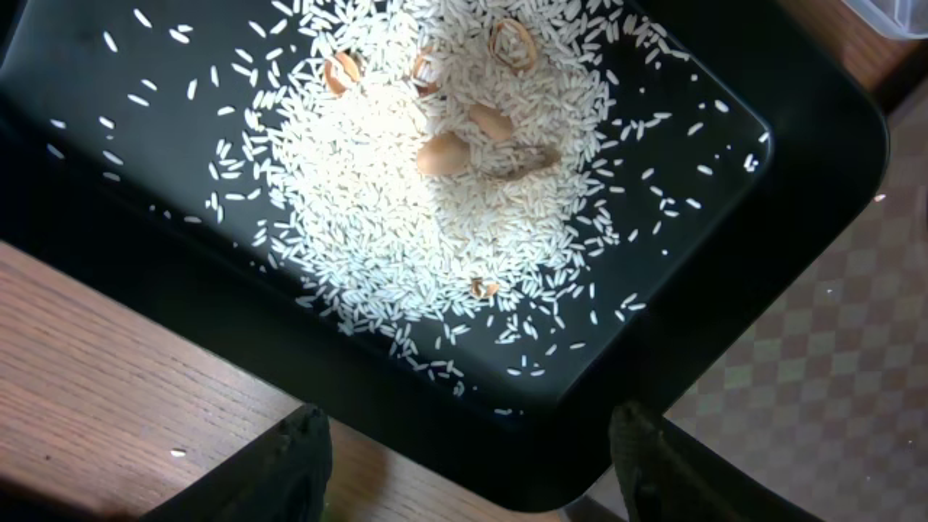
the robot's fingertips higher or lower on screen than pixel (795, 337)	Lower.
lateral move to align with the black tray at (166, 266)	Left: 0.108 meters.
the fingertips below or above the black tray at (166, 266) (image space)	Below.
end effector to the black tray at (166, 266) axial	0.080 meters.
